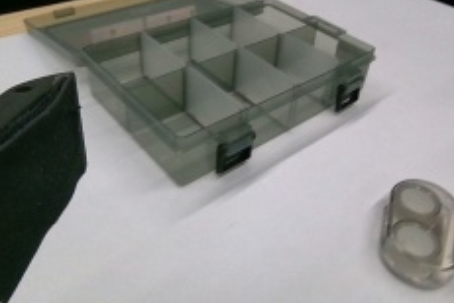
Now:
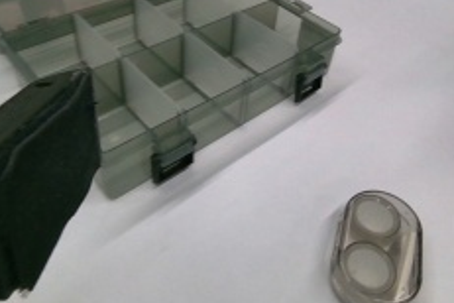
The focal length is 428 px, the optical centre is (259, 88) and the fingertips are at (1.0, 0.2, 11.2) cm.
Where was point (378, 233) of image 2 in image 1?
[421, 213]
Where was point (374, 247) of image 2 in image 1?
[419, 224]
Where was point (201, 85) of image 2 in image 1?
[251, 95]
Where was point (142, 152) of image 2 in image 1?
[207, 144]
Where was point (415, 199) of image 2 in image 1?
[452, 189]
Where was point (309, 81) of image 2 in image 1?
[348, 92]
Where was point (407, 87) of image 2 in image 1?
[437, 101]
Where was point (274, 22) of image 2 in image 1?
[313, 43]
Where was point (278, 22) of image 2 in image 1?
[316, 44]
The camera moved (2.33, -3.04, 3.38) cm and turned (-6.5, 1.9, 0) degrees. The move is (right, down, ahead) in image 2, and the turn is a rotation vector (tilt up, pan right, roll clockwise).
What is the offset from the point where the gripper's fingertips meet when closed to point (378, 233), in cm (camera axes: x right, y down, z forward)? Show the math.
Same point in image 1: (421, 213)
Lens distortion: small
Without the rotation = (421, 213) rotated by (6.5, -1.9, 0) degrees = (401, 161)
Disparity in y = 161 - 233 = -72 px
Pixels from centre = 161 - 88 = 73 px
Depth = (focal length * move down - pixels from centre * move ahead) / disparity = (428 * (-3.04) - 73 * 3.38) / (-72) = (-1301.12 - 246.74) / (-72) = -1547.86 / (-72) = 21.5 cm
Right of the camera = (x - centre x) * depth / focal length = (378 - 259) * 21.5 / 428 = 6.0 cm
Down from the camera = (y - centre y) * depth / focal length = (233 - 88) * 21.5 / 428 = 7.3 cm
Offset = (right, down, depth) - fingertips = (6.0, 7.3, 21.5) - (1.0, 0.2, 11.2) = (5.0, 7.1, 10.3) cm
Between the fingers? no
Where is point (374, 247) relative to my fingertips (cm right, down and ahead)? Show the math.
Same point in image 1: (419, 224)
Lens distortion: small
Without the rotation = (419, 224) rotated by (6.5, -1.9, 0) degrees = (399, 171)
Disparity in y = 171 - 247 = -76 px
Pixels from centre = 171 - 88 = 83 px
Depth = (focal length * move down - pixels from centre * move ahead) / disparity = (428 * (-3.04) - 83 * 3.38) / (-76) = (-1301.12 - 280.54) / (-76) = -1581.66 / (-76) = 20.8 cm
Right of the camera = (x - centre x) * depth / focal length = (374 - 259) * 20.8 / 428 = 5.6 cm
Down from the camera = (y - centre y) * depth / focal length = (247 - 88) * 20.8 / 428 = 7.7 cm
Offset = (right, down, depth) - fingertips = (5.6, 7.7, 20.8) - (1.0, 0.2, 11.2) = (4.6, 7.5, 9.6) cm
Between the fingers? no
